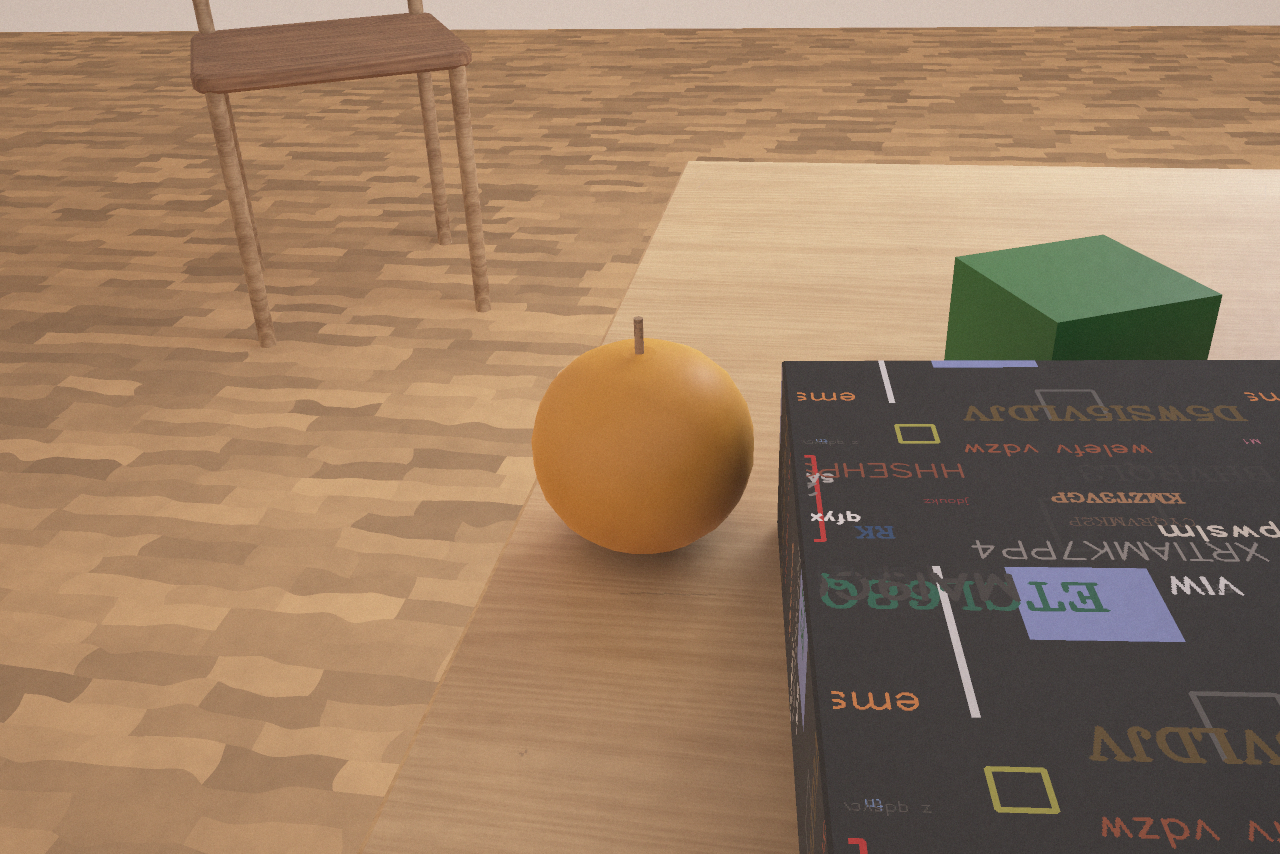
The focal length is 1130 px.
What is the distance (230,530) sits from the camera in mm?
1461

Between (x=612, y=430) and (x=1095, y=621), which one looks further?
(x=612, y=430)

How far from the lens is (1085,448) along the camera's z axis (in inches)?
10.27

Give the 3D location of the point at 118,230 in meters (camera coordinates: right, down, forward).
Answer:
(-1.165, -0.439, 2.527)

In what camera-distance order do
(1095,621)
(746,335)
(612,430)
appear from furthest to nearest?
(746,335), (612,430), (1095,621)

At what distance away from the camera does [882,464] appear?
258 mm

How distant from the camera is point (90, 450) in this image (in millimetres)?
1658

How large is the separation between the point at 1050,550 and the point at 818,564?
47mm

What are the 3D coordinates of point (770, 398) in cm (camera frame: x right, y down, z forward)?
(4.6, -1.0, 40.2)

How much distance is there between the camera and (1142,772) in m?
0.176

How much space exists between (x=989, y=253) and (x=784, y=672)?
165 mm

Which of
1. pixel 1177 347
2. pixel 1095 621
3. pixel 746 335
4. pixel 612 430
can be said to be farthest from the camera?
pixel 746 335

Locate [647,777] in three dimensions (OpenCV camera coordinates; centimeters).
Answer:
(0.2, 7.7, 25.0)

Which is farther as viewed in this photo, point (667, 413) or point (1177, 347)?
point (1177, 347)

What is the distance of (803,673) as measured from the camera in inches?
8.60

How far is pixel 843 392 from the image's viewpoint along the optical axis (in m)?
0.289

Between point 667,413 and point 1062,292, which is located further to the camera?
point 1062,292

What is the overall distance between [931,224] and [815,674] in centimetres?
39.9

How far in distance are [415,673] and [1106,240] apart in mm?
980

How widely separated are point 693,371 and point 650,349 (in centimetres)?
1.4

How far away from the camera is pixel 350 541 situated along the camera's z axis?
4.691ft

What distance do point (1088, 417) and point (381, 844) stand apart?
0.189 meters

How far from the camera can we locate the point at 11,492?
156.3cm
